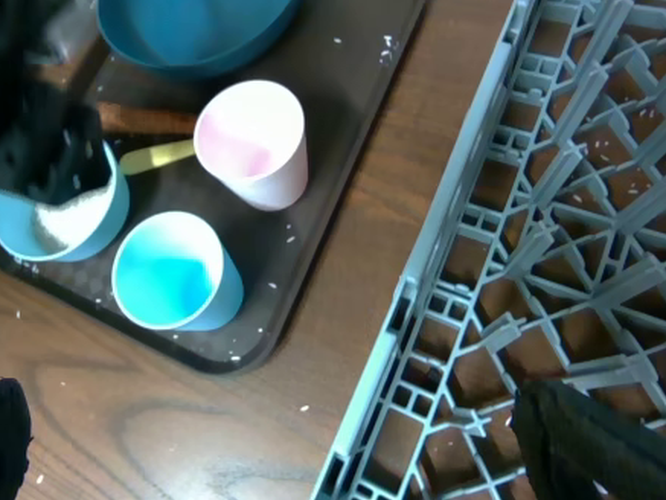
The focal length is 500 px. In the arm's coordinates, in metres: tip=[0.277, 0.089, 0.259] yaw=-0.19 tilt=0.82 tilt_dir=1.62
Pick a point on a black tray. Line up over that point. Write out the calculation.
Black tray: at (333, 60)
Where the gripper would land: (347, 425)
Error right in the picture ≈ -0.004 m
Error up in the picture ≈ 0.302 m
Picture right, in the arm's axes = (cos(yaw), sin(yaw)) = (cos(-0.19), sin(-0.19)) = (0.982, -0.189)
Picture up, in the arm's axes = (-sin(yaw), cos(yaw)) = (0.189, 0.982)
Move = error right × picture right + error up × picture up = -0.004 × (0.982, -0.189) + 0.302 × (0.189, 0.982) = (0.053, 0.297) m
Target = tip + move = (0.277, 0.089) + (0.053, 0.297) = (0.330, 0.386) m
Distance to move = √(0.053² + 0.297²) = 0.302 m
Lined up to begin with (within 0.02 m)? 0.302 ≥ 0.02, so no
